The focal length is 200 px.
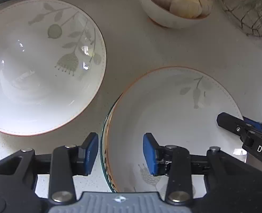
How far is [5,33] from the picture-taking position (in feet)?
0.72

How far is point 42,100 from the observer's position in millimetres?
226

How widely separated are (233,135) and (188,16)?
6.29 inches

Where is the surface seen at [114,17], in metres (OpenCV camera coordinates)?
(-0.025, -0.134, 0.281)

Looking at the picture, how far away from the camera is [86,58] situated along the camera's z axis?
0.786 feet

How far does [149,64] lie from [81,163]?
20.4 cm

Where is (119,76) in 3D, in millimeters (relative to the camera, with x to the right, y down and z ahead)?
(-16, -40, 259)

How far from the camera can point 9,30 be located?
8.69 inches

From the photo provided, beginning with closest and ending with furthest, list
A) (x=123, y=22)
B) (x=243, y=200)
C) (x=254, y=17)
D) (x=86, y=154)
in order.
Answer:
(x=243, y=200) → (x=86, y=154) → (x=123, y=22) → (x=254, y=17)

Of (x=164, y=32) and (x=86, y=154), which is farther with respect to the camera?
(x=164, y=32)

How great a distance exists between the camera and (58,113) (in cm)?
22.2

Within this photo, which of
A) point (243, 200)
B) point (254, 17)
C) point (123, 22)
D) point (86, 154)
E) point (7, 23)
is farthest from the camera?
point (254, 17)

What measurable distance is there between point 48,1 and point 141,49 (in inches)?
5.80

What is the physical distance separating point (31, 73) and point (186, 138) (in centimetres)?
21.2

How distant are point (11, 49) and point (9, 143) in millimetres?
127

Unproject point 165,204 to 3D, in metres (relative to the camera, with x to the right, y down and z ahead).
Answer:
(0.012, 0.033, 0.060)

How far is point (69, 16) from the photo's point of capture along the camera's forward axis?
0.24m

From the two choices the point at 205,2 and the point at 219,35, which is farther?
the point at 219,35

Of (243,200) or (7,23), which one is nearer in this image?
(243,200)

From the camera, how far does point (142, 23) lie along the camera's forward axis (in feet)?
0.95

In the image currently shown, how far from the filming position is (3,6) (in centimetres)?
24.0

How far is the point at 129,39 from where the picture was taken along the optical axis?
277mm

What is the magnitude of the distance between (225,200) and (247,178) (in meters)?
0.02
